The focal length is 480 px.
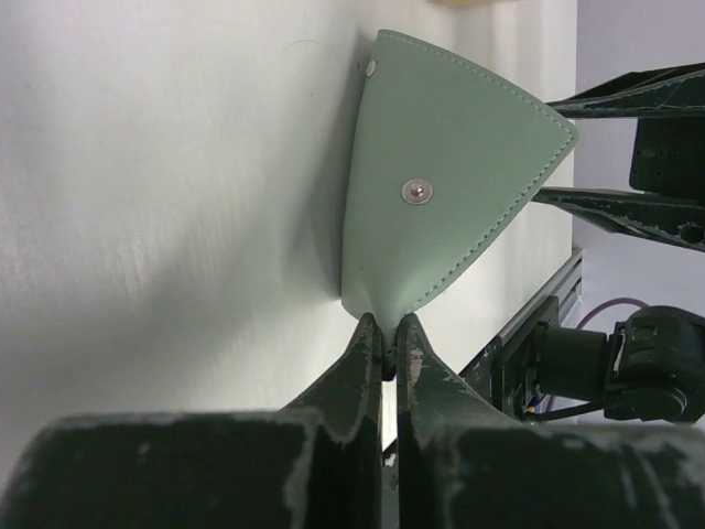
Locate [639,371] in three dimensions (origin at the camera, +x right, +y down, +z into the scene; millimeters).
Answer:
(218, 82, 341)

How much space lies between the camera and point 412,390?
0.285 feet

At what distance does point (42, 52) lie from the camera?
0.334 ft

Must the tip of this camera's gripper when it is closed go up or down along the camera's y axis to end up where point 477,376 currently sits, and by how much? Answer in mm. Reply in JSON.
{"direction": "down", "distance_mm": 59}

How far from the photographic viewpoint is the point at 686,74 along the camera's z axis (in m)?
0.187

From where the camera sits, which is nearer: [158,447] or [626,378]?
[158,447]

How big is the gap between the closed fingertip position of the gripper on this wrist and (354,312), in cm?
2.4

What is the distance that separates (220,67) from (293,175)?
1.61 inches

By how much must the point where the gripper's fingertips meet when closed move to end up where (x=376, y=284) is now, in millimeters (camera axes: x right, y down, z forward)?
(-4, -12, 6)

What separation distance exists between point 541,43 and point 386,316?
387 millimetres

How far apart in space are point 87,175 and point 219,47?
0.053 metres

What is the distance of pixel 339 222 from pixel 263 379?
66 millimetres

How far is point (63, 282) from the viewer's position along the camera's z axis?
108 mm

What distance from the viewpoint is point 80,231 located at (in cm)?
11.0

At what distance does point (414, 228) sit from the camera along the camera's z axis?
6.14 inches

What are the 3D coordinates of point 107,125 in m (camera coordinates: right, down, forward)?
(-0.055, -0.032, 0.113)

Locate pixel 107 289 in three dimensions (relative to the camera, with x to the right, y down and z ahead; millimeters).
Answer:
(-56, 6, 115)

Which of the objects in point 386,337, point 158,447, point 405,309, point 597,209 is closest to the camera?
point 158,447

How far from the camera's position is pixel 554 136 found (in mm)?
153

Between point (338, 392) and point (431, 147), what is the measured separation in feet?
0.338

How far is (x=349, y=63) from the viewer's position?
0.186 m

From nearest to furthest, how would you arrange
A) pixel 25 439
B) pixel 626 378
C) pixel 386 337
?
pixel 25 439 → pixel 386 337 → pixel 626 378

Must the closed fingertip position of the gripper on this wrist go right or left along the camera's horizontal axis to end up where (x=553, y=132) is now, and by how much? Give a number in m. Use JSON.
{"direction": "right", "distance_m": 0.055}

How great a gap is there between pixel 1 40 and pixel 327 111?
0.100m

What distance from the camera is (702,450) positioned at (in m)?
0.030

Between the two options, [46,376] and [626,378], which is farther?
[626,378]

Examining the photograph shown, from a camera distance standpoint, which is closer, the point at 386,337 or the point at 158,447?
the point at 158,447
